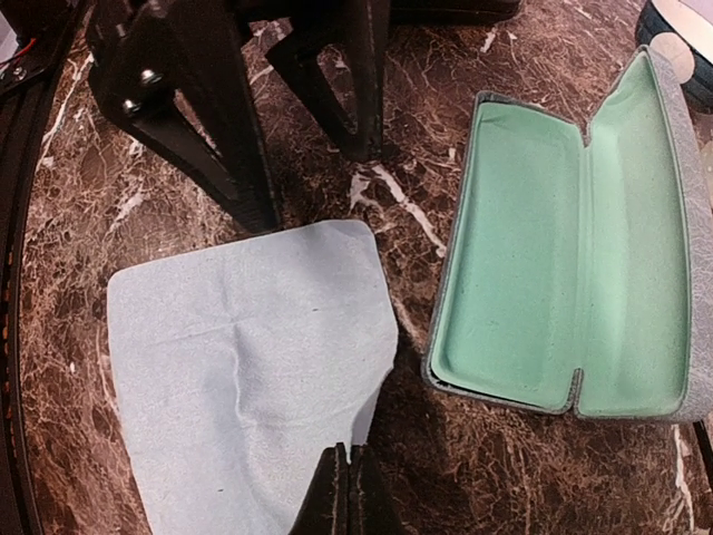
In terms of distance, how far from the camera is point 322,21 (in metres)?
0.141

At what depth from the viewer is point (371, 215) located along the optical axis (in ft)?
0.588

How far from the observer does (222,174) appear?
0.401ft

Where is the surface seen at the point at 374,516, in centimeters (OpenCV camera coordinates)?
(0.5, 4.7, 6.2)

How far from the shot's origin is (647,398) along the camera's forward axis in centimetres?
9.4

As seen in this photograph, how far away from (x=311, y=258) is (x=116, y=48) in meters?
0.118

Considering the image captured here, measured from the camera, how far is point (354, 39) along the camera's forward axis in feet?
0.445

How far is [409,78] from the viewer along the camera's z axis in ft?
0.700

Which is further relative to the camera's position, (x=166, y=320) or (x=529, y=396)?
(x=166, y=320)

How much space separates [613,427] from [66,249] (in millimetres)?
299

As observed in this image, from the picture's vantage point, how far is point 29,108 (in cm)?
21.8

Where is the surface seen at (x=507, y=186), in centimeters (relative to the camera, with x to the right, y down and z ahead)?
(8.4, -4.2, 18.3)

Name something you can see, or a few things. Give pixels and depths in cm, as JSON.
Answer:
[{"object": "case", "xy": [524, 256], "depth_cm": 16.9}, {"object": "blue cloth", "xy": [240, 368], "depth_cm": 15.3}]

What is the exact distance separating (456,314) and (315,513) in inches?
4.45

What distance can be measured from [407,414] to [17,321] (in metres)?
0.213

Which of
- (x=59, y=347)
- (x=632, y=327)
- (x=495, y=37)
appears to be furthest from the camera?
(x=495, y=37)

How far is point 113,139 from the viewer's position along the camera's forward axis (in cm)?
20.0

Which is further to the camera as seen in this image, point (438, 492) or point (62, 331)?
point (62, 331)
